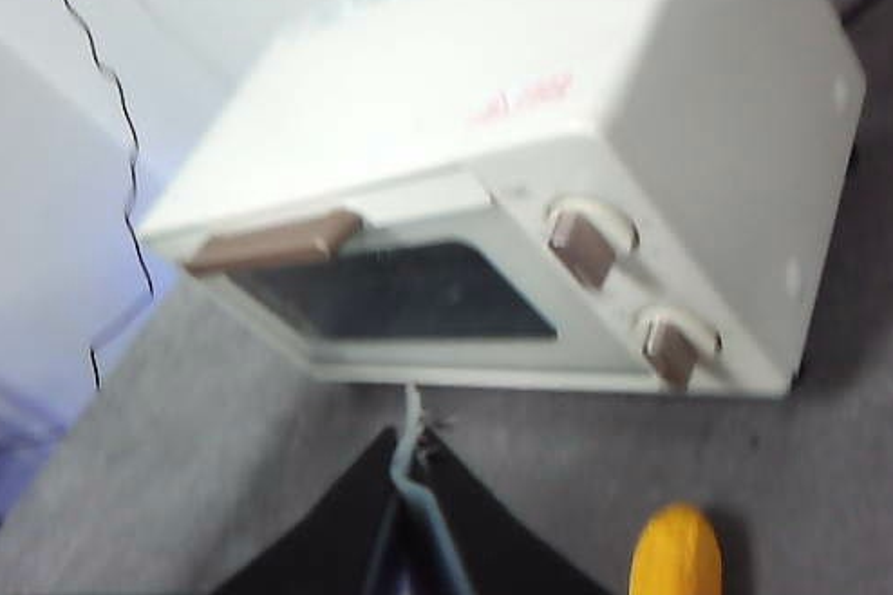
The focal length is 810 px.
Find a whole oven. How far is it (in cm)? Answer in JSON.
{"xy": [541, 203], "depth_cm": 31.8}
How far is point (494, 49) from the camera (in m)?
0.356
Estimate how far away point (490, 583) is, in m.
0.083
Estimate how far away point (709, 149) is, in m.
0.320
